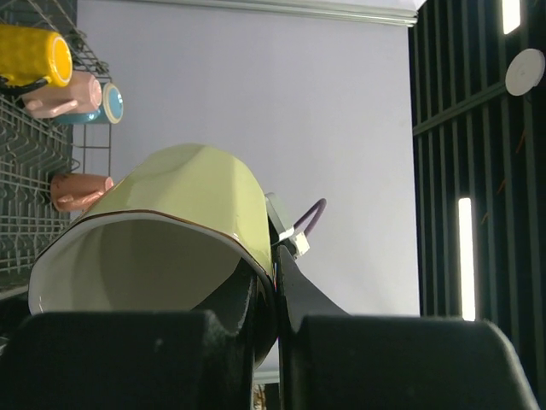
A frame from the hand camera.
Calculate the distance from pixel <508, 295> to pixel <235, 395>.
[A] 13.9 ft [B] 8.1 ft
B
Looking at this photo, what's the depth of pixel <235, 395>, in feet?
0.2 ft
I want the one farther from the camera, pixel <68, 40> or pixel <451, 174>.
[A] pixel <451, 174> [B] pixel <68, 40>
A
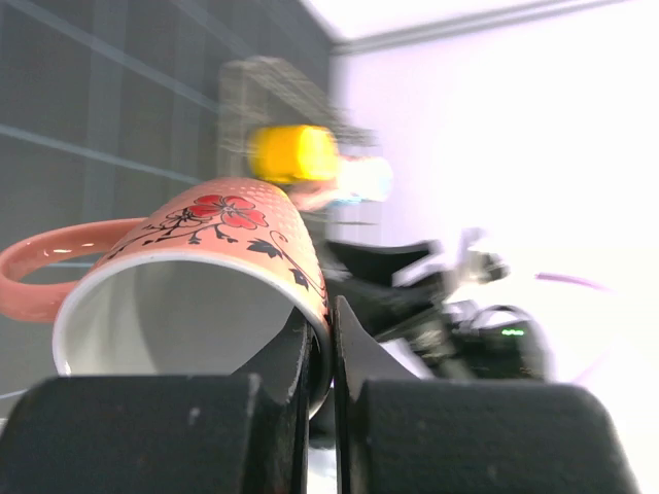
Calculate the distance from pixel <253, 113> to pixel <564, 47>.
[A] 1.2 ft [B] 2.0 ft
B
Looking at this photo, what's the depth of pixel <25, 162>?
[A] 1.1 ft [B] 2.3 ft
A
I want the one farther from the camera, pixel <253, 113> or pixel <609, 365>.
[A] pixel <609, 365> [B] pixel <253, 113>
A
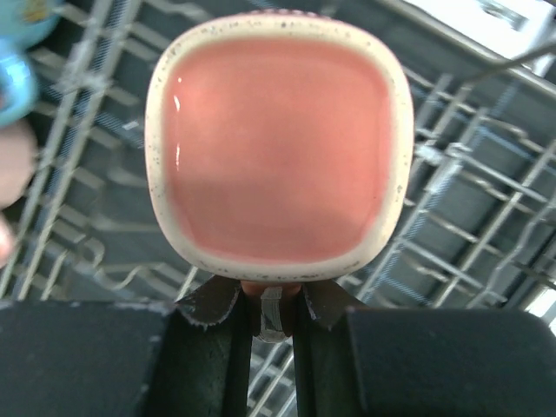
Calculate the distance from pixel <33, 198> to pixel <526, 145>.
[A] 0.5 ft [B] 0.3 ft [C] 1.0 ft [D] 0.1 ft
C
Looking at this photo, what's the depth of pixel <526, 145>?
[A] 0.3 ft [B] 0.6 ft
B
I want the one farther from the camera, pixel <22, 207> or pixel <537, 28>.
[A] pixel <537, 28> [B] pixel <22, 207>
B
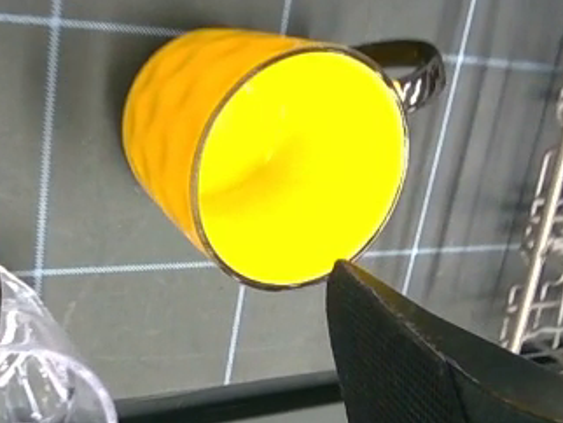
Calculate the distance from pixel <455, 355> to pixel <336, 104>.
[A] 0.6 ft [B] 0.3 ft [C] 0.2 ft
A
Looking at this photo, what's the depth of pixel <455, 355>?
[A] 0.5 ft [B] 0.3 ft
B
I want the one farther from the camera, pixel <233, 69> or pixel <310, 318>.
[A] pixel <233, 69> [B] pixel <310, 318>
B
